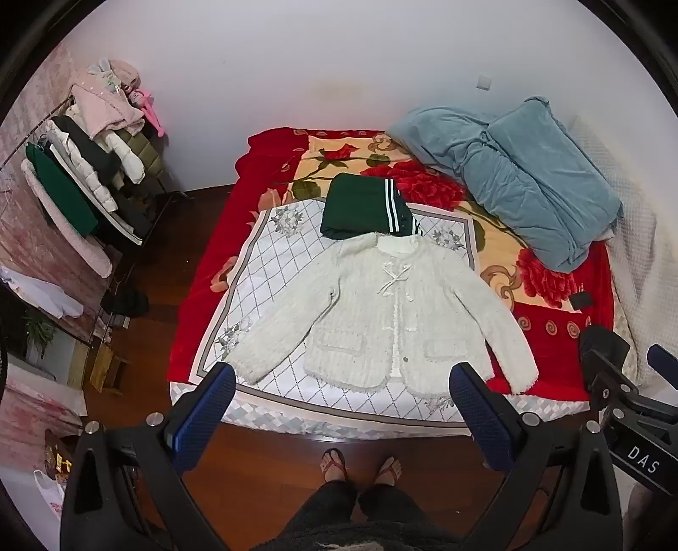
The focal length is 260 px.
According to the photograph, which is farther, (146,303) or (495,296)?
(146,303)

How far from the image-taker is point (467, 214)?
1.025m

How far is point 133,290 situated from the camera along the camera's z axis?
133.9cm

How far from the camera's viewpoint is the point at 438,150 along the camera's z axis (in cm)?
102.0

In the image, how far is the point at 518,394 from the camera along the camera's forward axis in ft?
2.135

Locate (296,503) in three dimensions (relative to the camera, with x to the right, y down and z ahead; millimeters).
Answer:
(-198, 984, 872)

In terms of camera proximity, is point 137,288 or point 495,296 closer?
point 495,296

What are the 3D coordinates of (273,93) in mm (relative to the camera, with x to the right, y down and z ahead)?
(-394, -1159, 1187)

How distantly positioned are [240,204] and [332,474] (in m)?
1.292

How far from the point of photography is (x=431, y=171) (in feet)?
3.786

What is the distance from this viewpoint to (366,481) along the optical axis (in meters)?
0.930

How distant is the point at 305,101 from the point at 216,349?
1.412 m

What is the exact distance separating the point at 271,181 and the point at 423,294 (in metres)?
0.893

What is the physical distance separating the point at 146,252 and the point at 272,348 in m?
1.653

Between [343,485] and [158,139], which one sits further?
[158,139]

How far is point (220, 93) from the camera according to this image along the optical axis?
1.146 meters

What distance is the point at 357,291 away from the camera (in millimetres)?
870

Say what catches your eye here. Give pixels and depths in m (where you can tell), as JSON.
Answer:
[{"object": "white diamond-patterned cloth", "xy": [271, 271], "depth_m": 0.916}, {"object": "white fuzzy jacket", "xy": [382, 314], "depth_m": 0.823}, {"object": "red floral bedspread", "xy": [559, 331], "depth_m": 0.728}, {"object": "full clothes rack", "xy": [89, 170]}, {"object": "rumpled blue blanket", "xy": [517, 182], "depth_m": 0.873}]
